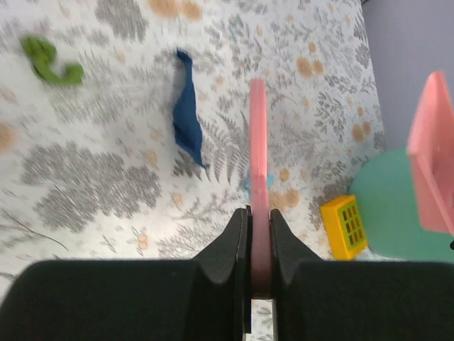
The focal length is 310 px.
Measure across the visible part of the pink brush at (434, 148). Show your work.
Physical span ≈ 14.1 cm
Edge pixels: (423, 90), (451, 234)
Span in pixels = sqrt((451 - 423)^2 + (234 - 90)^2) = 147 px
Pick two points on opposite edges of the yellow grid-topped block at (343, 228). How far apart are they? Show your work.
Physical span ≈ 6.9 cm
Edge pixels: (326, 233), (362, 223)
Span in pixels = sqrt((362 - 326)^2 + (233 - 223)^2) = 37 px
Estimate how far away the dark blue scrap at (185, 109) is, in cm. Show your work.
Physical span ≈ 2.8 cm
Edge pixels: (173, 111), (195, 108)
Span in pixels = sqrt((195 - 173)^2 + (111 - 108)^2) = 22 px
Depth = focal length * physical span / span in pixels = 310 * 2.8 / 22 = 39.5 cm
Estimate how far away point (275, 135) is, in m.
0.488
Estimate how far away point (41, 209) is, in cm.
28.4
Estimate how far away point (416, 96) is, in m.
0.695
